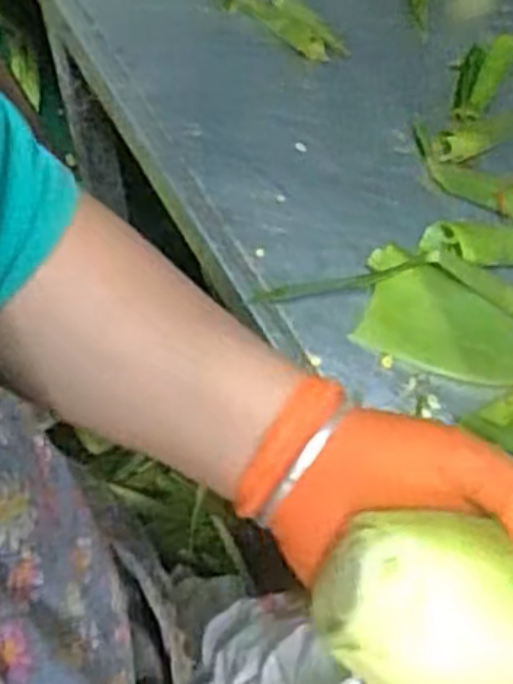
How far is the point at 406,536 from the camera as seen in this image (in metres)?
0.343

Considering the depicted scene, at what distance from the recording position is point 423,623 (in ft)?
1.092

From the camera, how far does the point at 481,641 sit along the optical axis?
332 mm

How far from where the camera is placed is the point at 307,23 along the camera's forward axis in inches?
27.94

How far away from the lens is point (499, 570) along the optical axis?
1.111ft

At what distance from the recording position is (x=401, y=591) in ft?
1.101

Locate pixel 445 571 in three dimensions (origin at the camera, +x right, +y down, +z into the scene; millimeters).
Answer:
(69, 82, 338)

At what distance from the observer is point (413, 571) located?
1.108 ft

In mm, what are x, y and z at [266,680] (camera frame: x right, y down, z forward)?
(9, 241, 701)

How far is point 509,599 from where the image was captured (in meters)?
0.335

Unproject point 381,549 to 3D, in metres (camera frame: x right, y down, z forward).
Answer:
(0.046, 0.074, 0.340)

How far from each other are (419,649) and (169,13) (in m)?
0.620

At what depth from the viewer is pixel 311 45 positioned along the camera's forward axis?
72.2 cm
